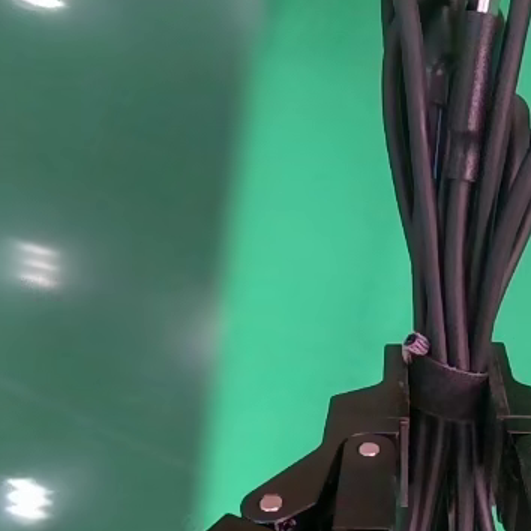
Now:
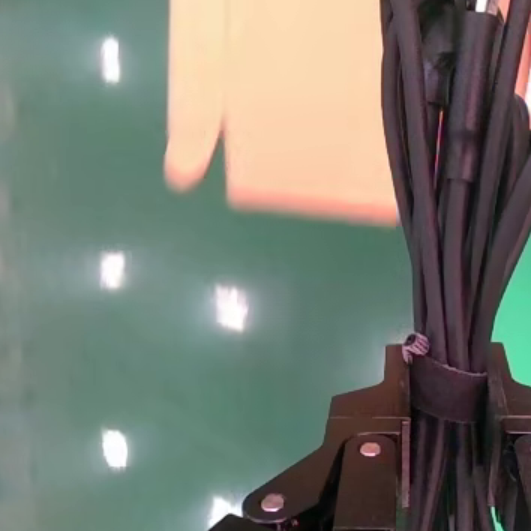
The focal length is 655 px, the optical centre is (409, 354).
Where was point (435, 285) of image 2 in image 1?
on the gripper
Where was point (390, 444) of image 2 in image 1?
on the gripper
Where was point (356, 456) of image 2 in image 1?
on the gripper
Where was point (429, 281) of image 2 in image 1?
on the gripper
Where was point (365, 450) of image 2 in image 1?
on the gripper
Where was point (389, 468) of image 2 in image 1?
on the gripper
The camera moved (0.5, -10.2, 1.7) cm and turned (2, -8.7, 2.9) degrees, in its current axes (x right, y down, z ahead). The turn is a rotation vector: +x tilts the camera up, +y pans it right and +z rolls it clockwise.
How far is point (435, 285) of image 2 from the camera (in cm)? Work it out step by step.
Same point in image 1: it moves with the camera, so can't triangulate
Depth ≈ 14.5 cm
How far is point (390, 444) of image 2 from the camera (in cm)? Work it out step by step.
Same point in image 1: it moves with the camera, so can't triangulate
Depth ≈ 12.4 cm
